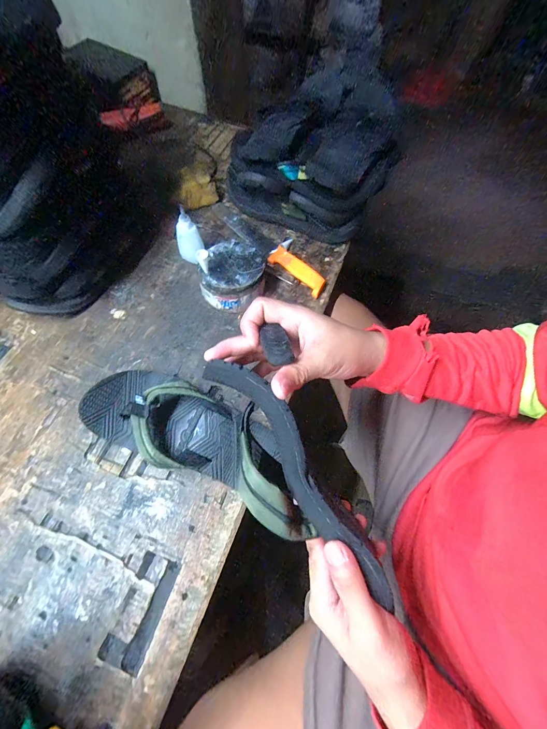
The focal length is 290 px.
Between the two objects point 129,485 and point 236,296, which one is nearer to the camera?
point 129,485

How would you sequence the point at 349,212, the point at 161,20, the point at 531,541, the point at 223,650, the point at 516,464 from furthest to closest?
the point at 161,20
the point at 349,212
the point at 223,650
the point at 516,464
the point at 531,541

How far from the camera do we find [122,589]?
0.329 meters

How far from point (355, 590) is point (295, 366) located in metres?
0.173

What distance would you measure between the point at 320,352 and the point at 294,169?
1.219 ft

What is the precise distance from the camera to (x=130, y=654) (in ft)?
1.009

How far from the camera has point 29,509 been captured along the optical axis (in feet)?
1.166

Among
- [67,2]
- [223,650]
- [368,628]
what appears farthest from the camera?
[67,2]

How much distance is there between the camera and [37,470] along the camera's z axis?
37.3 cm

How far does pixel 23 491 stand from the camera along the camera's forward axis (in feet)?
1.192

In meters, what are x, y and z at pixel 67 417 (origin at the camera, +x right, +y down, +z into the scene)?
(-0.285, 0.073, 0.403)

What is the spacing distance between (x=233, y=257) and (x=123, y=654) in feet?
1.652

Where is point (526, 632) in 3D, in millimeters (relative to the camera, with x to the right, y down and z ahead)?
(185, 197, 214)

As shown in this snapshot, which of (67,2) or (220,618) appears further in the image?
(67,2)

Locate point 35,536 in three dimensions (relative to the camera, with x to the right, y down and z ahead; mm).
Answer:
(-281, 203, 344)

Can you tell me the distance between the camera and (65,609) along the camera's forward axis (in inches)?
12.56

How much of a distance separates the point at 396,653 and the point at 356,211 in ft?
1.797

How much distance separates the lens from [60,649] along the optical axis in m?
0.306

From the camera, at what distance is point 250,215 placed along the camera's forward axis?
22.04 inches

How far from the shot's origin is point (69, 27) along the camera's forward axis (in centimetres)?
70.4

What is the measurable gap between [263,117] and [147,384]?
1.694 feet

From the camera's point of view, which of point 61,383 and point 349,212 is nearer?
point 61,383

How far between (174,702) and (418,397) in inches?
17.01
